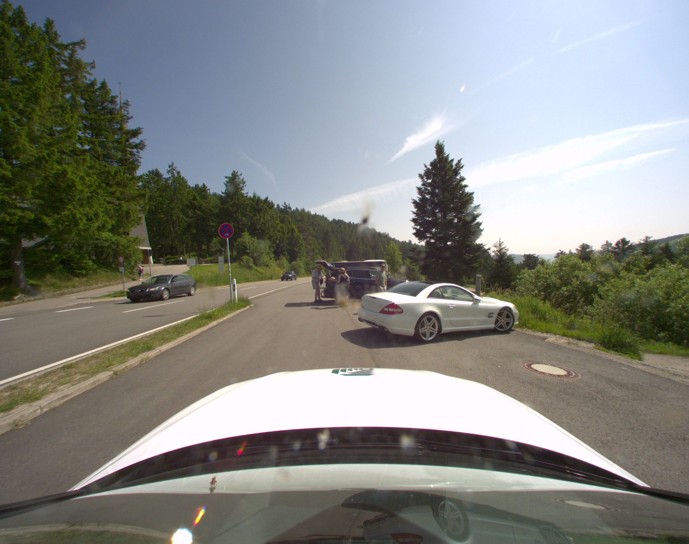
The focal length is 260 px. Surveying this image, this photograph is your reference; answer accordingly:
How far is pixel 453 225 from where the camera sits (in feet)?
60.7

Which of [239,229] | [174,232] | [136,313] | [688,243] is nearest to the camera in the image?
[136,313]

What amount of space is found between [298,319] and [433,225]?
1449 cm

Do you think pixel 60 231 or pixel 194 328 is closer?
pixel 194 328

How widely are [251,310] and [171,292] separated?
8.03 metres

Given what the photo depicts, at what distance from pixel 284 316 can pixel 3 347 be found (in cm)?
592

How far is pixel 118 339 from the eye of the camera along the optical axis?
582cm

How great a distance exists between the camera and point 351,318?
8.08m

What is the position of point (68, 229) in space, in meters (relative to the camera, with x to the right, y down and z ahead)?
(-18.20, -2.62, 16.71)

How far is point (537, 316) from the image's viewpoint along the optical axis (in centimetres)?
797

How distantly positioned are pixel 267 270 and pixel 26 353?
167ft

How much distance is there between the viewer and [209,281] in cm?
2931

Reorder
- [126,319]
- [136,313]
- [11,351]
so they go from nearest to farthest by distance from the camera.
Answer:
[11,351], [126,319], [136,313]

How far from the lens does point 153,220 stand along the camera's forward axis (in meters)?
56.8

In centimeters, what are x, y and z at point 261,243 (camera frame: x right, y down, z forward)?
(-1731, -528, 5108)

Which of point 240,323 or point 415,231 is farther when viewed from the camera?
point 415,231

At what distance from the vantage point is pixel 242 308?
9.80 meters

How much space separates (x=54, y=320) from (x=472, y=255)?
70.9 feet

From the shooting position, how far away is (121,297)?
18.0m

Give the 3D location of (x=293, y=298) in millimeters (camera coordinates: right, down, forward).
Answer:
(-2937, 1475, 13676)

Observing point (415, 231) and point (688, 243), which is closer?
point (688, 243)

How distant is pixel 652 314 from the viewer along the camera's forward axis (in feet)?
33.2

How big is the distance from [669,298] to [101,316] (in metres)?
20.5
